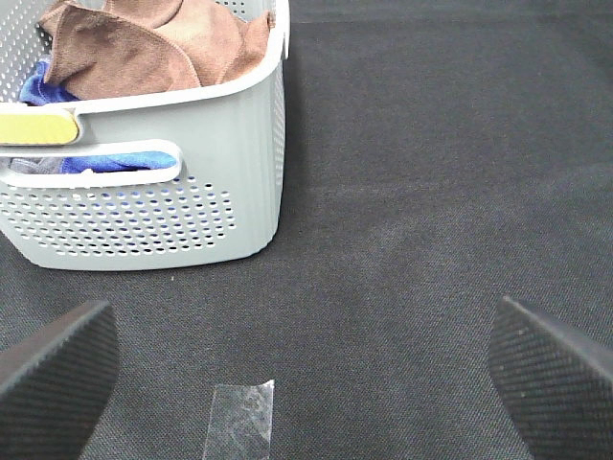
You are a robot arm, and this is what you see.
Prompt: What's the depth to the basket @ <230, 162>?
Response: 32.5 cm

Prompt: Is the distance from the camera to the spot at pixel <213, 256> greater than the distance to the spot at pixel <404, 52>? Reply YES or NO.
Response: NO

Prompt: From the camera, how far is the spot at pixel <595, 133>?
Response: 52.6 cm

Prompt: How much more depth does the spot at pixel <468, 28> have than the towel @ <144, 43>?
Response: 21.6 cm

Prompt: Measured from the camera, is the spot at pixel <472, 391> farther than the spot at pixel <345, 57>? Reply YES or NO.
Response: NO

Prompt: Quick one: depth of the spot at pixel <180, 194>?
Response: 34.0 cm

